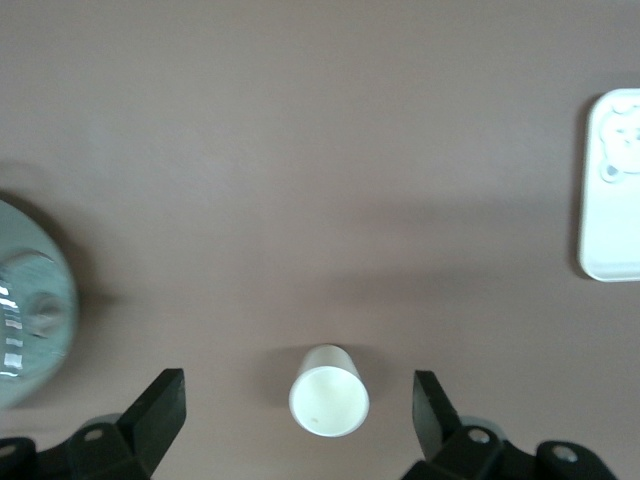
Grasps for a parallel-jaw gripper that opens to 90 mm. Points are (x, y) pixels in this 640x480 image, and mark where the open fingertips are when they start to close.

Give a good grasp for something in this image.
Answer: [[286, 392], [368, 383]]

